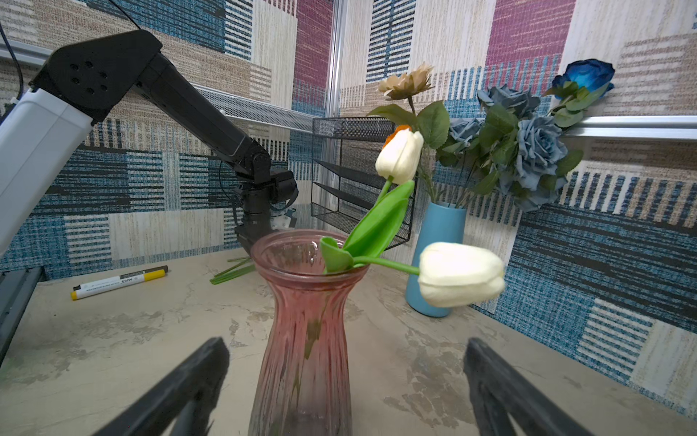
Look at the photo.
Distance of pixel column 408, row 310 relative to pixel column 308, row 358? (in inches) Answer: 14.9
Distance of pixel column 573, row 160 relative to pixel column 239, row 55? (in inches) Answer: 31.5
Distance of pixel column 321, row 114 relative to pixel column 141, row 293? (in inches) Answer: 28.1
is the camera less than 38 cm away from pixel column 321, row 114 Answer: Nope.
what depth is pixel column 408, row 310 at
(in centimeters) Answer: 52.3
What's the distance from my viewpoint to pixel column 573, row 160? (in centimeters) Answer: 40.0
